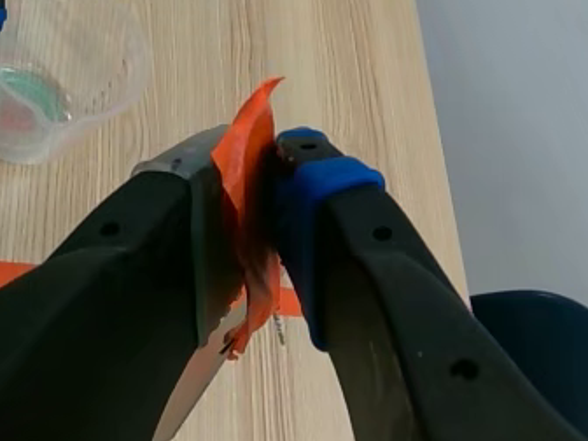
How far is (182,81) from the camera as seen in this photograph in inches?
19.78

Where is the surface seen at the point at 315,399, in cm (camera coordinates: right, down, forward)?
(1.6, 12.2, 48.9)

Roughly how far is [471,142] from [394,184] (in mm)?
580

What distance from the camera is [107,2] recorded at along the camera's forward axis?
48.4 cm

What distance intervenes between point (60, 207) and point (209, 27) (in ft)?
0.65

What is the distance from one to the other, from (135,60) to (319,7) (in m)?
0.28

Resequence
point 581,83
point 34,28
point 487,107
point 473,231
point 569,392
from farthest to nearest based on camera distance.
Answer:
point 473,231, point 487,107, point 581,83, point 569,392, point 34,28

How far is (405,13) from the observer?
2.288 feet

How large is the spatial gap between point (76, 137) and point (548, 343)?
0.43m

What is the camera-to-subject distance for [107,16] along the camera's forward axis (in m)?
0.40

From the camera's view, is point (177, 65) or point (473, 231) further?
point (473, 231)

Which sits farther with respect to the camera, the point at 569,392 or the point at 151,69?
the point at 569,392

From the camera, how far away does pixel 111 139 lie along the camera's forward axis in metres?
0.46

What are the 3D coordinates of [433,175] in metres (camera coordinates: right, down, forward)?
(0.131, -0.042, 0.640)

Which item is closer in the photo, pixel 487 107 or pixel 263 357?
pixel 263 357

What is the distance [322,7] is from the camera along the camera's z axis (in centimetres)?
62.2

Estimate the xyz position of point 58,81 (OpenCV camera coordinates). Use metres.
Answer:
(-0.153, -0.091, 0.445)

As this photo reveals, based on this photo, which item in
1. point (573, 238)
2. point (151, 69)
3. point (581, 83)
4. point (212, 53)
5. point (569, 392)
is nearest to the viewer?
point (151, 69)

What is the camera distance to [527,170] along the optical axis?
1.13 metres

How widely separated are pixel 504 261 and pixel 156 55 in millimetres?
976

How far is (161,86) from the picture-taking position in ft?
1.61

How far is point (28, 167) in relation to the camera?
0.42m

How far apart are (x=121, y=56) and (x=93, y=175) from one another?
8.2 cm
